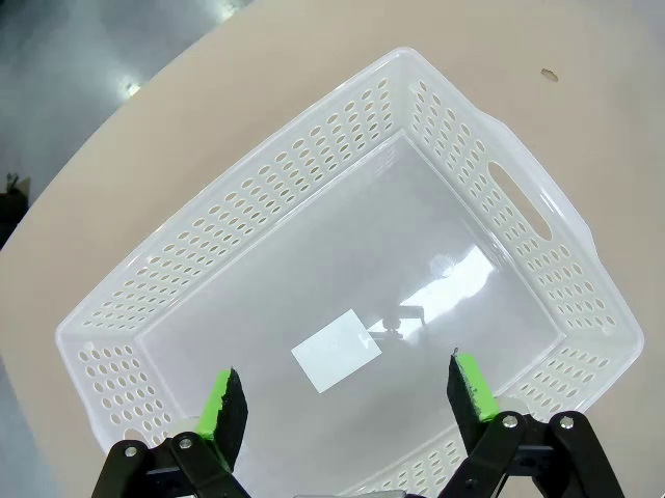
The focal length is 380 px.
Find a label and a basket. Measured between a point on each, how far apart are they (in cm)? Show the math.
Label: at (335, 351), depth ≈ 24.1 cm
Basket: at (311, 165), depth ≈ 22.8 cm
Difference across the image ≈ 11.9 cm
Depth difference = 24.1 - 22.8 = 1.3 cm
Total distance = √(difference across the image² + depth difference²) = √(11.9² + 1.3²) = 12.0 cm
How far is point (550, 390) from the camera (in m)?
0.182
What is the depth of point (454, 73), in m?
0.254
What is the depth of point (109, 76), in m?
1.381
